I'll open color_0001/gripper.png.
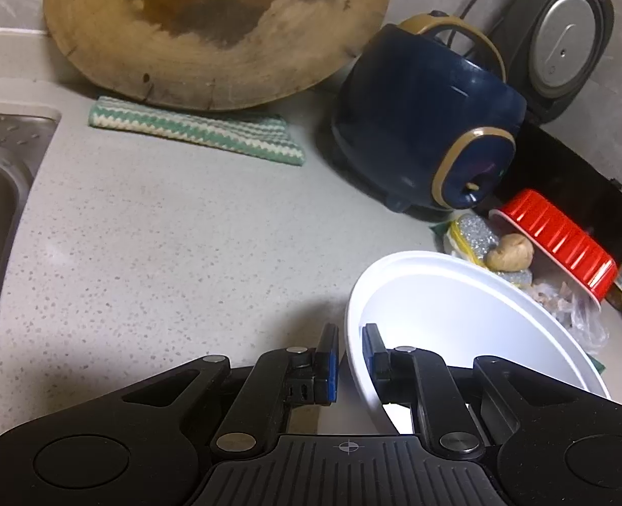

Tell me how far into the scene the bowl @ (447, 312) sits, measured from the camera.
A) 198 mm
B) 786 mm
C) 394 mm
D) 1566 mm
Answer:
A
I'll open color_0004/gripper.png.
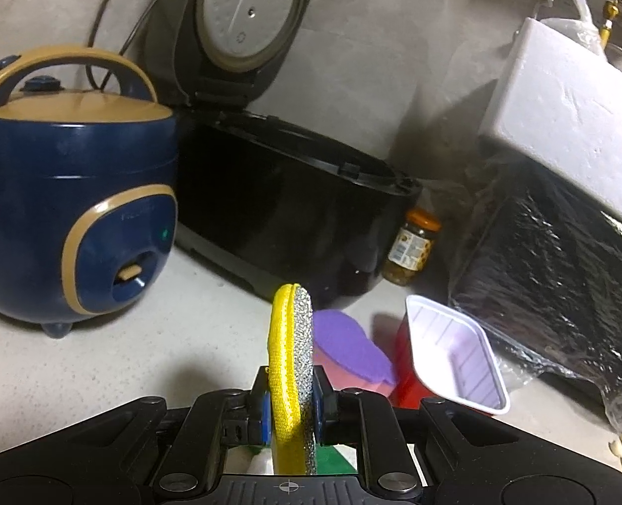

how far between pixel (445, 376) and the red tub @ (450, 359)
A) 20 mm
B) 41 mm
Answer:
B
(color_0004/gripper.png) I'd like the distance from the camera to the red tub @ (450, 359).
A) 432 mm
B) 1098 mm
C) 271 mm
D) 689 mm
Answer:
A
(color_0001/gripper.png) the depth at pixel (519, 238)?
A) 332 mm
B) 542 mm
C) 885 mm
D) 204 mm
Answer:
A
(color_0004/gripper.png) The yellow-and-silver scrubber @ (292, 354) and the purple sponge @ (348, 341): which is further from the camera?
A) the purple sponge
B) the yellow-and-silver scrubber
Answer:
A
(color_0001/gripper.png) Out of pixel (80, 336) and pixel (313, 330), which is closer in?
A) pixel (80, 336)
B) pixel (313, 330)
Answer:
A
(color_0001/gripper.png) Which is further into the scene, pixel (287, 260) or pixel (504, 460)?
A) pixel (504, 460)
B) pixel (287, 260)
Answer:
B
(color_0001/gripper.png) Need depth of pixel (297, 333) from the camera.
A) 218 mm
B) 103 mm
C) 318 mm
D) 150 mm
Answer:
A
